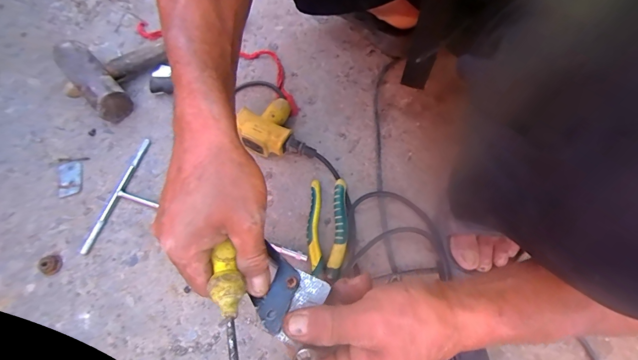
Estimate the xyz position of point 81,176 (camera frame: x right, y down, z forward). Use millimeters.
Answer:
(-352, -5, 514)

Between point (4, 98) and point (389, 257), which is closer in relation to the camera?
point (389, 257)

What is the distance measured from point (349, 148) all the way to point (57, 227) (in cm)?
43.2

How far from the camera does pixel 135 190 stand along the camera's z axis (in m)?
0.504

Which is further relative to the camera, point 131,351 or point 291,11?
point 291,11

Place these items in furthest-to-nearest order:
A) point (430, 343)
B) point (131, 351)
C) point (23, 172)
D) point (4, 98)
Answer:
point (4, 98), point (23, 172), point (131, 351), point (430, 343)

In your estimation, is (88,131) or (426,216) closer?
(426,216)

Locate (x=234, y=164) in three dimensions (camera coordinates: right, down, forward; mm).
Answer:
(-58, -11, 239)

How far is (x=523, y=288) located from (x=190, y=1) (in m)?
0.318

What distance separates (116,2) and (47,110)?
257mm

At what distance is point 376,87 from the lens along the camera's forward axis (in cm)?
56.7

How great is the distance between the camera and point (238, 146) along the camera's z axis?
0.805 ft

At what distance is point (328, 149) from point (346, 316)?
331 mm

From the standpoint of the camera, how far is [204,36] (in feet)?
0.841

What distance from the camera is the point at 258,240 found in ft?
0.819

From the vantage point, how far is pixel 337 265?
1.447 feet

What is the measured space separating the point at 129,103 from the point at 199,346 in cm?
37.7

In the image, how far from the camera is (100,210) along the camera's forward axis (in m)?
0.494

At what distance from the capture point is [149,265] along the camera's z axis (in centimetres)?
46.5

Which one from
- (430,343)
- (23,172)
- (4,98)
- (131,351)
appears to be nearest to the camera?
(430,343)

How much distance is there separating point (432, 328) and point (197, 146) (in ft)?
0.639

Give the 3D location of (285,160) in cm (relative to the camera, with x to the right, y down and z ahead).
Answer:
(-5.0, -2.9, 51.9)

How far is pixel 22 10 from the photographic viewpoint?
660mm
